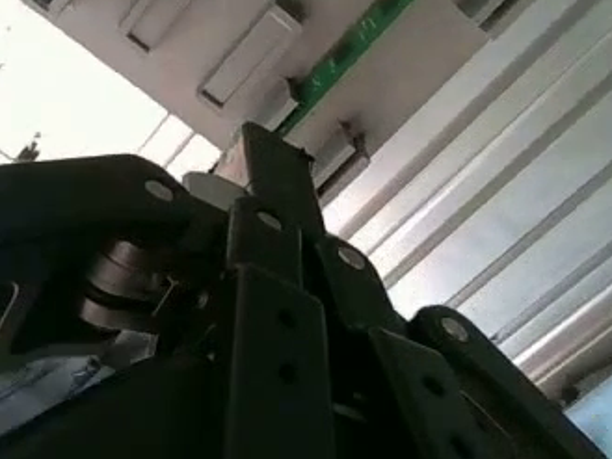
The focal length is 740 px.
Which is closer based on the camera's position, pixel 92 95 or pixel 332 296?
pixel 332 296

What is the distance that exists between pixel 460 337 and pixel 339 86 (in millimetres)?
244

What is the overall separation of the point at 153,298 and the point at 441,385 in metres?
0.04

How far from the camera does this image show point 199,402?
0.279 ft

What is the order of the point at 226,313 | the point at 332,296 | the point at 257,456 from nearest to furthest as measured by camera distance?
1. the point at 257,456
2. the point at 226,313
3. the point at 332,296

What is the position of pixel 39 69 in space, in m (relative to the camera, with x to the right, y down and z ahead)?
(-0.130, -0.078, 0.346)

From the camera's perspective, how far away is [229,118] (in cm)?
35.6

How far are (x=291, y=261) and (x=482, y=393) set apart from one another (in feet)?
0.12

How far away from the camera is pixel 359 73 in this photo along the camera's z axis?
35.4cm

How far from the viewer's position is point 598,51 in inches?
14.44

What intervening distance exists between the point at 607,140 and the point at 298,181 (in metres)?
0.28

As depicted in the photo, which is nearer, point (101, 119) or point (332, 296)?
point (332, 296)

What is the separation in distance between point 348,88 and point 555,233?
0.15m

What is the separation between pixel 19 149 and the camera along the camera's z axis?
1.203 feet

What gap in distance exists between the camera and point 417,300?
0.43m

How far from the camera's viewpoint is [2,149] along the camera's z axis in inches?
14.41

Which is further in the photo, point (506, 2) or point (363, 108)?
point (363, 108)

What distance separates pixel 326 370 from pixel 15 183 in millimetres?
49

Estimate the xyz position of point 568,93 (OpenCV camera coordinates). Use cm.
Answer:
(12.7, -6.7, 37.7)

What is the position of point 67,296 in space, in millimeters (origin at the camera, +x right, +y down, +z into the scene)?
(-36, 10, 107)

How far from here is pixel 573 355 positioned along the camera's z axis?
463 mm

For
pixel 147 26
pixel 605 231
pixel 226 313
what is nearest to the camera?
pixel 226 313

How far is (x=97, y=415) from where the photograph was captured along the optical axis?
0.249 feet
